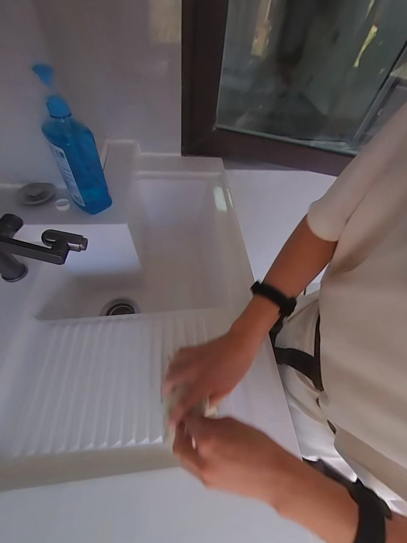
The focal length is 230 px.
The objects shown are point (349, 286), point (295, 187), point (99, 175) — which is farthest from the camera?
point (295, 187)

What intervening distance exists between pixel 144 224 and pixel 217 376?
58.8cm

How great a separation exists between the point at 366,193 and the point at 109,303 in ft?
2.203

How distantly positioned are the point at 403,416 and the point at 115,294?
66.9 cm

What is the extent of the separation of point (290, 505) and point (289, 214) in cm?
93.9

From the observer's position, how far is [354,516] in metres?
0.217

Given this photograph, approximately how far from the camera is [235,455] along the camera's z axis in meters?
0.250

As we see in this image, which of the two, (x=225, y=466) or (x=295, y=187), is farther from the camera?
(x=295, y=187)

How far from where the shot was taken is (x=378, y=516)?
0.224 m

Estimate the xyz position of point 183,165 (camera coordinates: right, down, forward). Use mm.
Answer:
(-70, -366, 811)

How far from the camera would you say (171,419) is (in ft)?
1.062

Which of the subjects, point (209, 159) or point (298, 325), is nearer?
point (298, 325)

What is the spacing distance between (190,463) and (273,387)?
23.9cm

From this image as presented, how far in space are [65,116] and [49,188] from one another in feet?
0.726

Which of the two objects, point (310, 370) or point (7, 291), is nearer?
point (310, 370)

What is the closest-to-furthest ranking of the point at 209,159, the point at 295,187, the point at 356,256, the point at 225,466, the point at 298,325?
1. the point at 225,466
2. the point at 356,256
3. the point at 298,325
4. the point at 209,159
5. the point at 295,187

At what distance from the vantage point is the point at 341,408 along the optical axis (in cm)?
26.8

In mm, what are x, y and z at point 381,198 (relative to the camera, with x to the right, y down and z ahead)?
(206, -84, 270)

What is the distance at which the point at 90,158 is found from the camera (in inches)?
19.73

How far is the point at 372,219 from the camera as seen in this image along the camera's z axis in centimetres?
28.8

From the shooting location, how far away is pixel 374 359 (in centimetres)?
24.1

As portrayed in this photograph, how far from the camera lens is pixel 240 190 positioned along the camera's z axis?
936mm

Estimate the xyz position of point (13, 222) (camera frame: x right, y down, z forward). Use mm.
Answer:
(-379, -97, 465)
